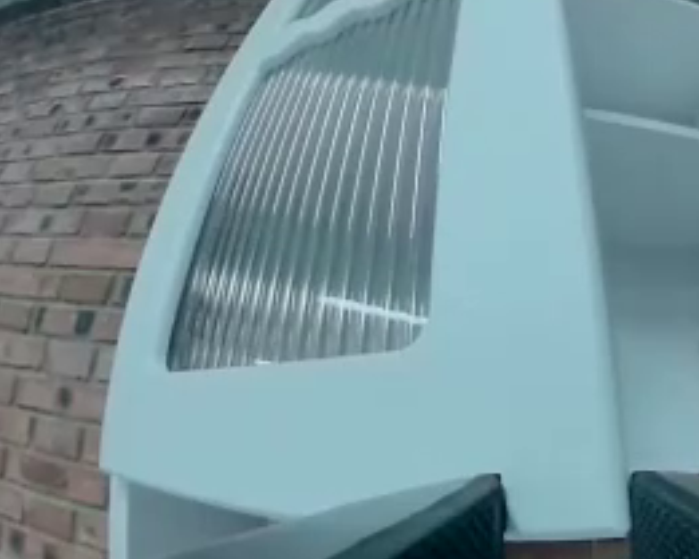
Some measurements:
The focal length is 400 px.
Is the spot at <598, 480> nearer the camera than the spot at <461, 215> is? (yes/no)
Yes.
Is the spot at <670, 193> nearer the camera than the door at <496, 316> is? (yes/no)
No.
Is the spot at <550, 62> nearer the camera than the spot at <676, 151> is? (yes/no)
Yes.
Depth to the spot at <542, 54>, please.
The spot at <542, 54> sits about 0.130 m away.
